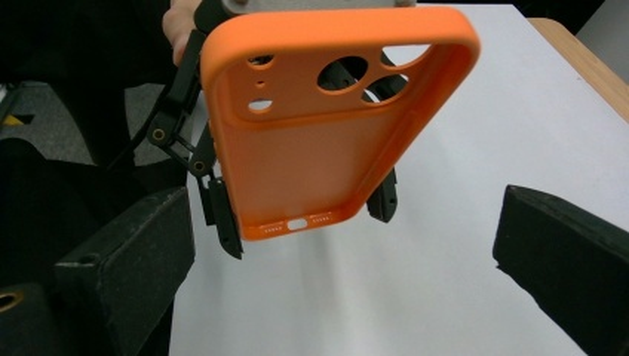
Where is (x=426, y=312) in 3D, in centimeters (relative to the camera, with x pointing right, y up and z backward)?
(8.3, -9.9, -23.5)

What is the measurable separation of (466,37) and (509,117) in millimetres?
350

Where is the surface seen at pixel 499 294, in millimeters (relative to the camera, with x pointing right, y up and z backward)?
(143, -91, -248)

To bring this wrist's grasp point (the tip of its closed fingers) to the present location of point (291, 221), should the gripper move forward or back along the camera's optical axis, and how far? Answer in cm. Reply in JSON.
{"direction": "forward", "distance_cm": 9.3}

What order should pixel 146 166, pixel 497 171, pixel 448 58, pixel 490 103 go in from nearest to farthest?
pixel 448 58 < pixel 497 171 < pixel 490 103 < pixel 146 166

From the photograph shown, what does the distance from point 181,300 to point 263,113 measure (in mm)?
180

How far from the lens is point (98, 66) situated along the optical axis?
256 mm

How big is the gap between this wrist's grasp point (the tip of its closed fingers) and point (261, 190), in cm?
5.5

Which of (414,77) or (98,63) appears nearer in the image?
(414,77)

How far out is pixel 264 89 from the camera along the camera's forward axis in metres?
0.09

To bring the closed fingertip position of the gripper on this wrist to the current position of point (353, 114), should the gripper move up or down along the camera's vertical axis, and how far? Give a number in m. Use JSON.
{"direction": "up", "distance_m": 0.029}

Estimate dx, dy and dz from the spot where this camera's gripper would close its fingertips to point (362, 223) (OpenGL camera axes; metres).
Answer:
(0.033, -0.032, -0.163)

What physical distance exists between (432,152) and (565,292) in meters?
0.28

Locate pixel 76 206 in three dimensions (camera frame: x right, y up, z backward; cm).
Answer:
(-20.7, -2.6, -27.8)

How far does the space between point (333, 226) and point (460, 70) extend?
194mm

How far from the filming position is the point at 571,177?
0.33 meters

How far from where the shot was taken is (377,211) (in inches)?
6.96

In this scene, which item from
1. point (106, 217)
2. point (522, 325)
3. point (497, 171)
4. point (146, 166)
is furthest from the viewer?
point (146, 166)

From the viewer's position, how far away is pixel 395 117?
124 mm

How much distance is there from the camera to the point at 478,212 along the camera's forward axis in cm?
29.1

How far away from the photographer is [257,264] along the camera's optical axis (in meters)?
0.25

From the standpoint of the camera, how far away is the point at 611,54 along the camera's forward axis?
1285 millimetres

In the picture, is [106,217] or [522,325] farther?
[106,217]

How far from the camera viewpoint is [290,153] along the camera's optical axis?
130 mm

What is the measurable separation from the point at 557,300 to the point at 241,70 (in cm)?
9.1

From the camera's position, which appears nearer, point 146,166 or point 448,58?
point 448,58

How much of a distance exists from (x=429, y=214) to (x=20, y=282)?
318 millimetres
